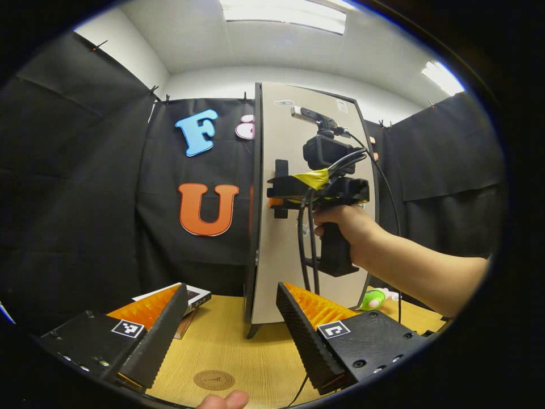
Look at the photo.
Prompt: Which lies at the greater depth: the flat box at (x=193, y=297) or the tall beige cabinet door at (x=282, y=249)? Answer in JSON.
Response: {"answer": "flat box"}

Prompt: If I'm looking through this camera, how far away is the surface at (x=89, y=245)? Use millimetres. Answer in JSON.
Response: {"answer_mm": 464}

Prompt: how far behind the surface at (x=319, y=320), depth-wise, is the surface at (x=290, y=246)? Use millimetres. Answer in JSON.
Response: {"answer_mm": 348}

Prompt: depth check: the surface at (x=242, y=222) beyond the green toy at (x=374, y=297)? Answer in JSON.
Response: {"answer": true}

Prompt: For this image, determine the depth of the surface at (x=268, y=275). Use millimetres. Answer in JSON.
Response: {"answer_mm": 417}

